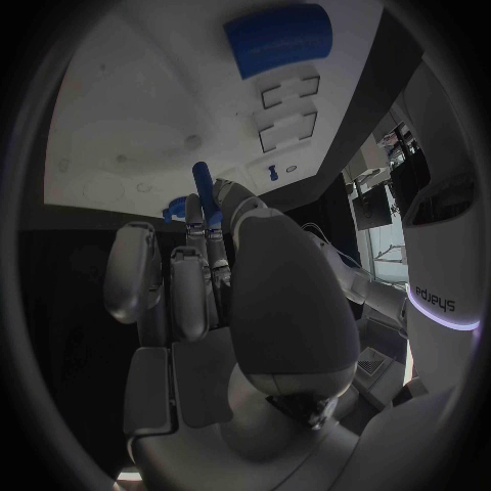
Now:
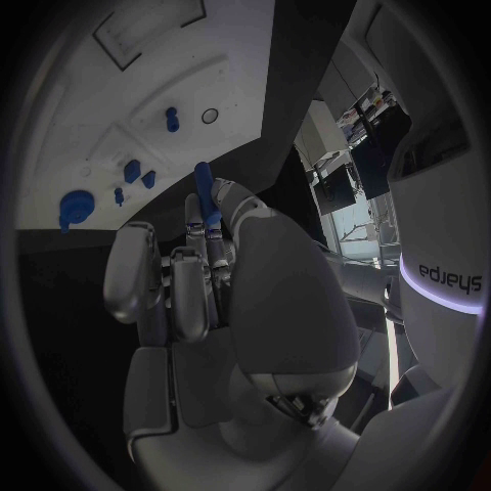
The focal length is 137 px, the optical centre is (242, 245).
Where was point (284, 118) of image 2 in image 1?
[335, 162]
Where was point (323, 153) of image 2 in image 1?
[364, 170]
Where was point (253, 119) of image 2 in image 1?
[314, 165]
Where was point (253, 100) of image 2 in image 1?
[317, 157]
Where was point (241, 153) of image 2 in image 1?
[300, 182]
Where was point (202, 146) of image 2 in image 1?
[279, 180]
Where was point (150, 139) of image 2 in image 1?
[253, 175]
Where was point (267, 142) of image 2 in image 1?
[320, 176]
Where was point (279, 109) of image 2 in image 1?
[332, 159]
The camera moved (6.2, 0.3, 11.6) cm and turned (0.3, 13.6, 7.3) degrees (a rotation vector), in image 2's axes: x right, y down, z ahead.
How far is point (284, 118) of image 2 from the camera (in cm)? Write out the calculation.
Match in image 1: (335, 162)
Lens distortion: too large to triangulate
Estimated depth ≈ 21.5 cm
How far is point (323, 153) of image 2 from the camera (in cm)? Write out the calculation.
Match in image 1: (364, 170)
Lens distortion: too large to triangulate
Estimated depth ≈ 117.1 cm
